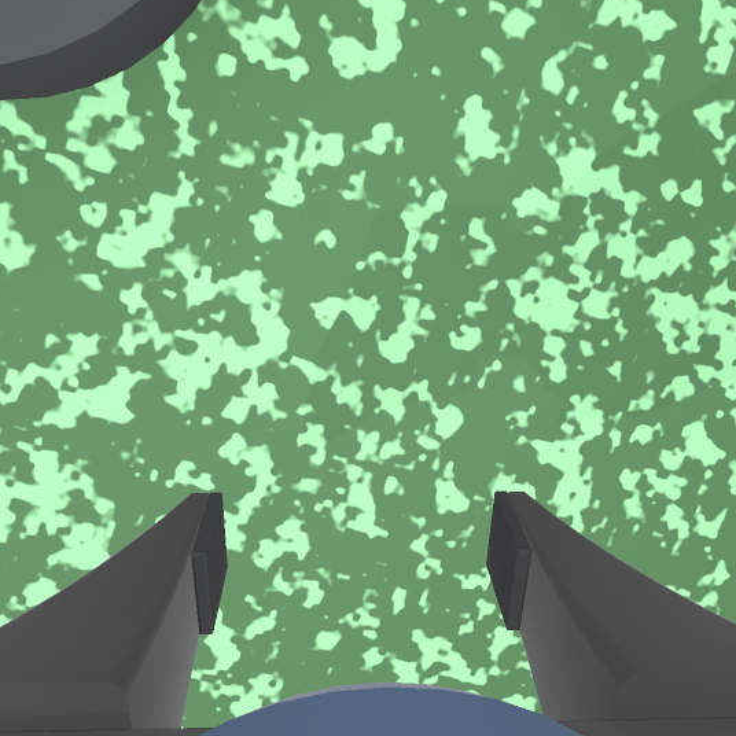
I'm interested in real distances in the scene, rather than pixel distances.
| Euclidean point <475, 354>–point <405, 625> | 2.7 inches. |
| point <24, 346> depth estimate | 5.4 inches. |
| point <24, 346>–point <320, 54> distance | 3.3 inches. |
| depth reading for point <418, 300> | 5.8 inches. |
| range to point <475, 354> | 5.9 inches. |
| point <120, 352> distance from viewpoint | 5.5 inches. |
| distance camera to point <405, 625> | 6.3 inches. |
| depth at point <320, 54> | 5.3 inches. |
